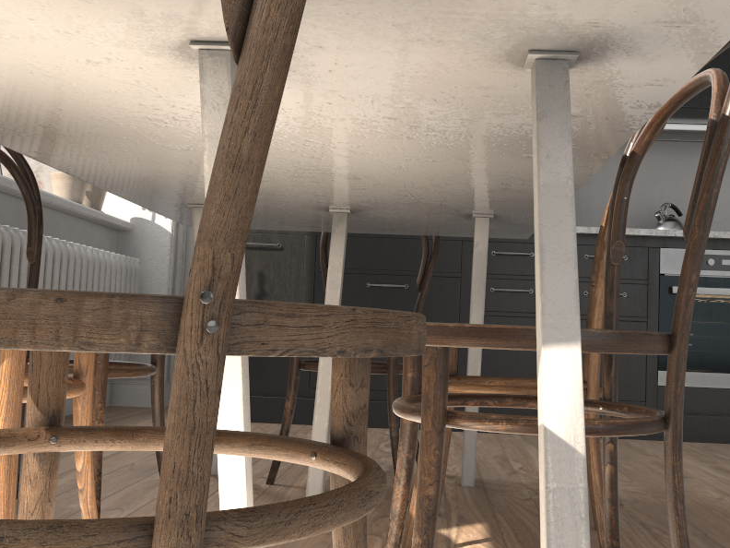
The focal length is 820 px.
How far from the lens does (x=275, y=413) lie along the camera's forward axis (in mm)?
3739

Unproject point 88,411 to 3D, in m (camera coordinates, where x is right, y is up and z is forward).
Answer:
(-0.46, -0.23, 1.39)

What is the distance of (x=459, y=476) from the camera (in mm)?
2514

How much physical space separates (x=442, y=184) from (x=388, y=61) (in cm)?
78

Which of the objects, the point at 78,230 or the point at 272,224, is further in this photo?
the point at 78,230

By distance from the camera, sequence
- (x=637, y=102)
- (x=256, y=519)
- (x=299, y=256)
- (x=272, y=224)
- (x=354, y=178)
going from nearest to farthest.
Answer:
(x=256, y=519) → (x=637, y=102) → (x=354, y=178) → (x=272, y=224) → (x=299, y=256)

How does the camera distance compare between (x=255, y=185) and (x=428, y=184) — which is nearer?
(x=255, y=185)

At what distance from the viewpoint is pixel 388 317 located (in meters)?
0.50

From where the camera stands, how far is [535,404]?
134 cm

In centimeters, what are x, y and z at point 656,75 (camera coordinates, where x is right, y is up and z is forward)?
(34, 23, 95)

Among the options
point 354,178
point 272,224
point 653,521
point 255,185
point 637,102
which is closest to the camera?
point 255,185

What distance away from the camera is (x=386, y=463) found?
107 inches

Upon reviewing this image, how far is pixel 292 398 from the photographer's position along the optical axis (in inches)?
91.1

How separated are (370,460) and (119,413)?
355 cm

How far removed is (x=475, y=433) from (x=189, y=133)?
1.30m

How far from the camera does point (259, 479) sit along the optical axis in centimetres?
236

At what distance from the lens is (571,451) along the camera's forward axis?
2.33 feet

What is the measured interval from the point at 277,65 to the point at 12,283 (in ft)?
9.27

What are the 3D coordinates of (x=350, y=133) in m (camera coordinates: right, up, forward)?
(-0.02, 0.22, 1.31)

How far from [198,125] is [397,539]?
0.73 metres

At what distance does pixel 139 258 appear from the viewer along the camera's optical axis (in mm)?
4346

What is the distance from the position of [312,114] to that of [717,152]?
56cm

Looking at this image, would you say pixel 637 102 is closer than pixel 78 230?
Yes
